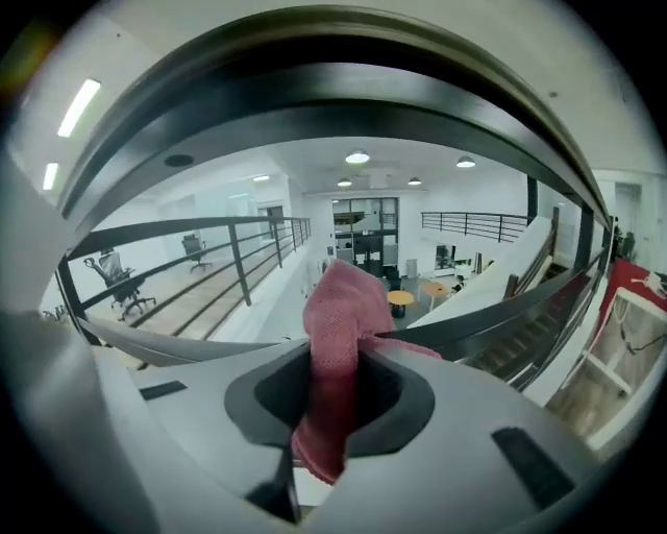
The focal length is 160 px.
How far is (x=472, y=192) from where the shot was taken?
4505mm

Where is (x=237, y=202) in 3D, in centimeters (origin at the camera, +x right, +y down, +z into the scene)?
(-310.4, -194.5, 438.9)

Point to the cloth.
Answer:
(339, 313)

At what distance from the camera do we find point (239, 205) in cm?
441.0

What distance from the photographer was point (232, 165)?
4101mm

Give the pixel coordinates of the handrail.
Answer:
[343, 93]

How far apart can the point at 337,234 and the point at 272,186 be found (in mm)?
4190

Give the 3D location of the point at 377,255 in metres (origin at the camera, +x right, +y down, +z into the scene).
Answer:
(2.519, -0.504, 8.925)

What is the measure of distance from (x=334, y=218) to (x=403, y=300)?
5401 millimetres

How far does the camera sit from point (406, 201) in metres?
7.934

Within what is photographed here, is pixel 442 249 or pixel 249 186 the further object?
pixel 442 249

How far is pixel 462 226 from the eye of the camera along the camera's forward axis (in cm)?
534.1

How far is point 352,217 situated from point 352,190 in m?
1.455

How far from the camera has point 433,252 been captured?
871.0 centimetres

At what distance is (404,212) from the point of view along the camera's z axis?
8.114m

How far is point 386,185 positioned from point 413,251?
4.552m

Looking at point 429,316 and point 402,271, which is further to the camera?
point 402,271

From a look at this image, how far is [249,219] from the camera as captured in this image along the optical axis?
1.676 metres

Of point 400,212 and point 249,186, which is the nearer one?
point 249,186
